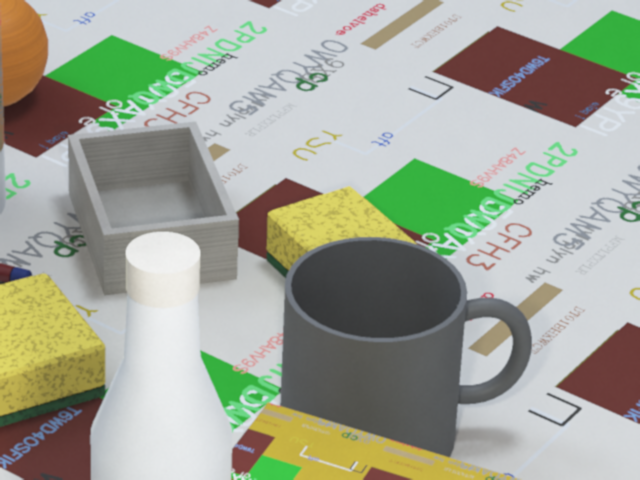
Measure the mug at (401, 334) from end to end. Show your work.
Physical size ~ 10.0 cm
Edge pixels: (372, 433), (428, 249)
Size in pixels = sqrt((428 - 372)**2 + (433 - 249)**2) = 192 px
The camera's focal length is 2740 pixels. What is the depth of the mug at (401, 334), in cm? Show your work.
Distance = focal length * physical size / size in pixels = 2740 * 10.0 / 192 = 142.7 cm
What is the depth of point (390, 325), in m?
1.402
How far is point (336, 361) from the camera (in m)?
1.314
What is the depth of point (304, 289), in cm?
136.8
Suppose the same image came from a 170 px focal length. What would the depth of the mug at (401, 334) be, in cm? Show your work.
Distance = focal length * physical size / size in pixels = 170 * 10.0 / 192 = 8.9 cm
